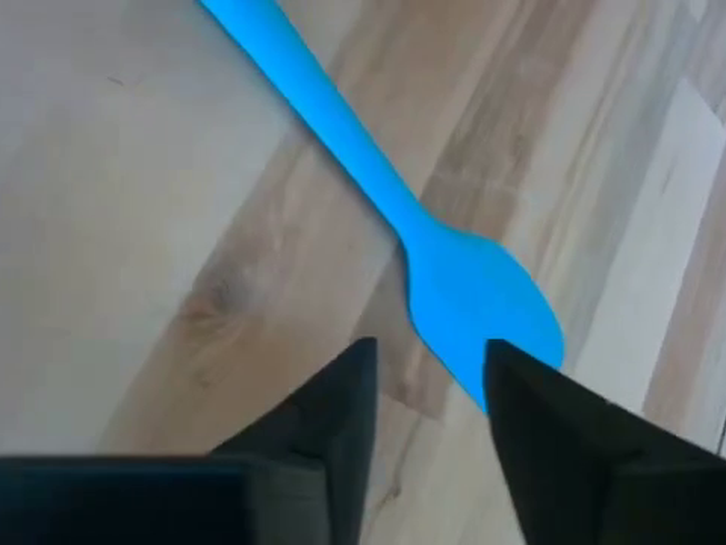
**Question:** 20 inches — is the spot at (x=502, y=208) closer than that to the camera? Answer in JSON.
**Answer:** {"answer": true}

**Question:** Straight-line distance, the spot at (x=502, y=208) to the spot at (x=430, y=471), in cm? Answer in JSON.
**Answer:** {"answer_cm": 8.8}

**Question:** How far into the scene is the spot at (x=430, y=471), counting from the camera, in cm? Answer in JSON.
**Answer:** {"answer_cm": 14.9}

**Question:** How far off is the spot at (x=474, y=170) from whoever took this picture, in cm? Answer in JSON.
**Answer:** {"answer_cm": 15.9}

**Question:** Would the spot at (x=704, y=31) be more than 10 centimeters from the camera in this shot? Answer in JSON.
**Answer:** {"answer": true}

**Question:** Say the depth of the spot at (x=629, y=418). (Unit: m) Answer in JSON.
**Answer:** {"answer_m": 0.064}

